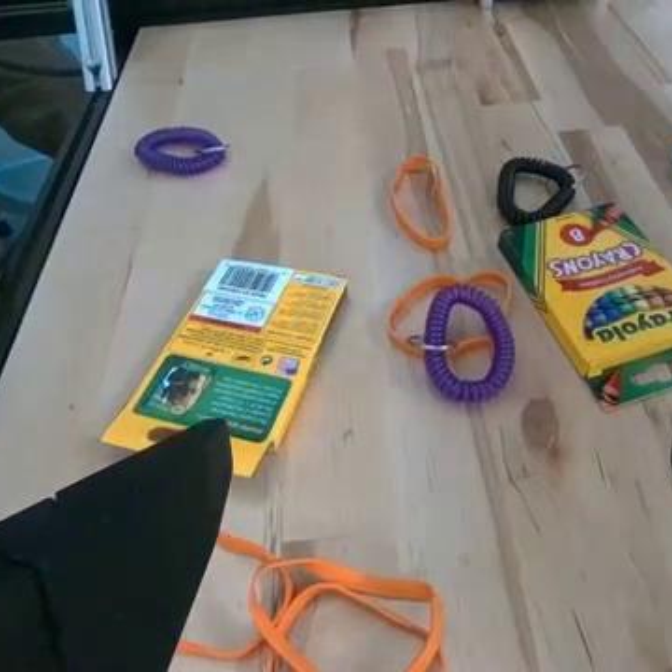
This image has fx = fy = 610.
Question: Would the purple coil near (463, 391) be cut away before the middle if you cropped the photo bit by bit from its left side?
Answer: no

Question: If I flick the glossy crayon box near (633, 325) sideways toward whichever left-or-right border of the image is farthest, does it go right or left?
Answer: left

